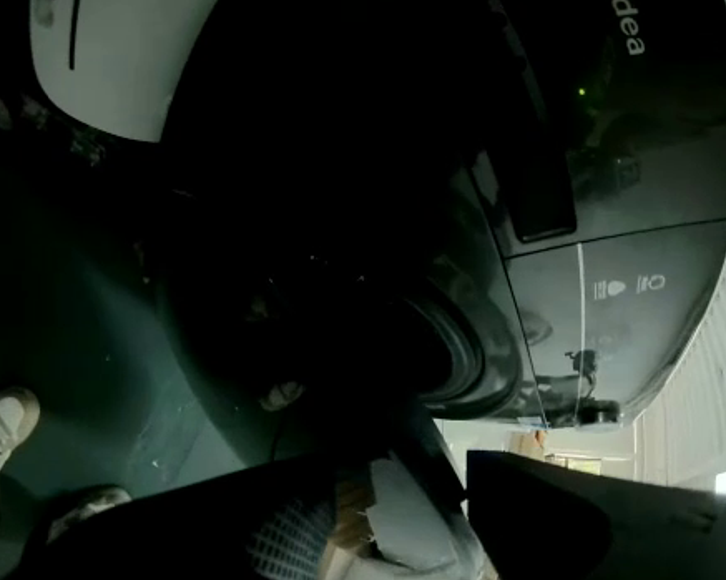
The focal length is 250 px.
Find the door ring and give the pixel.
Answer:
[446, 351]

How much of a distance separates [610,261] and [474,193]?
82mm

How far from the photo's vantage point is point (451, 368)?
258 millimetres

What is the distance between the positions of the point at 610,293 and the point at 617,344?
0.055m

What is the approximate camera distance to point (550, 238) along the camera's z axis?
10.8cm

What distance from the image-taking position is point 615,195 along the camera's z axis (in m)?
0.077

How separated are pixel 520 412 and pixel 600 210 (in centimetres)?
28.6

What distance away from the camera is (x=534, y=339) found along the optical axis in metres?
0.162

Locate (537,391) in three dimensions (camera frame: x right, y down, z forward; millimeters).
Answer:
(182, 102, 210)

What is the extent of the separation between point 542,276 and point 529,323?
4.5cm

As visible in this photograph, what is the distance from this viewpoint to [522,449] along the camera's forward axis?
3143mm

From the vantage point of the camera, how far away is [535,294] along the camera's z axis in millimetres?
135

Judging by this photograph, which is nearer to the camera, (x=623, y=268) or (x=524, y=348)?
(x=623, y=268)

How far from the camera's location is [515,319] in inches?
6.23

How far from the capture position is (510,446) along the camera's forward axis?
3247 millimetres

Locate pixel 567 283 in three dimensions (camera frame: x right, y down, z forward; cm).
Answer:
(11.7, -0.8, 11.8)

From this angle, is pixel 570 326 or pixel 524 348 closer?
pixel 570 326
